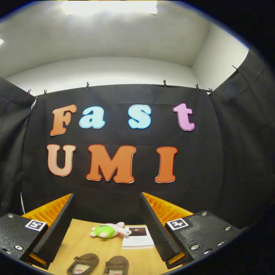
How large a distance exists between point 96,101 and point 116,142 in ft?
1.632

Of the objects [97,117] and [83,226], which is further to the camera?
[97,117]

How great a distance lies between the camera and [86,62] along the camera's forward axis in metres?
1.762

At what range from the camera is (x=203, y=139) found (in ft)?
3.047

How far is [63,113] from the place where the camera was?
40.84 inches

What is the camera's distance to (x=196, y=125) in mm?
966

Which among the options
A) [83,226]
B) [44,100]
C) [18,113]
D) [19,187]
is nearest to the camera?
[83,226]

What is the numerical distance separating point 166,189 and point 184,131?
51.3 centimetres

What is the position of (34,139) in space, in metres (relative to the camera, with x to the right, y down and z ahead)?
(-0.977, 0.009, 0.914)

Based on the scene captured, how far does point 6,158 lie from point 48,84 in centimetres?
154.5

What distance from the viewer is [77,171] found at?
0.847 metres

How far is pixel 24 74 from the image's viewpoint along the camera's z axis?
164.1 centimetres

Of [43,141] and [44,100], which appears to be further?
[44,100]

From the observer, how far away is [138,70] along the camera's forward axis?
1750 mm

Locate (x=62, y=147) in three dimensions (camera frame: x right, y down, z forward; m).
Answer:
(-0.628, 0.092, 0.918)

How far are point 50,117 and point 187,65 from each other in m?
2.573

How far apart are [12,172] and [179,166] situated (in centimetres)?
140.5

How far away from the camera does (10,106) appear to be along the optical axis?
0.740m

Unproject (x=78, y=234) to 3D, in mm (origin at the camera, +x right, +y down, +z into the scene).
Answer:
(-286, 638, 437)

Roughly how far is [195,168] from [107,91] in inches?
42.87

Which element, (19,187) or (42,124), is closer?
(19,187)

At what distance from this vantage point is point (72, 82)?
1.534 metres

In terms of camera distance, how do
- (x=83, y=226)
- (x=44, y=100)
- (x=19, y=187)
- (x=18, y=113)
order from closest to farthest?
1. (x=83, y=226)
2. (x=19, y=187)
3. (x=18, y=113)
4. (x=44, y=100)
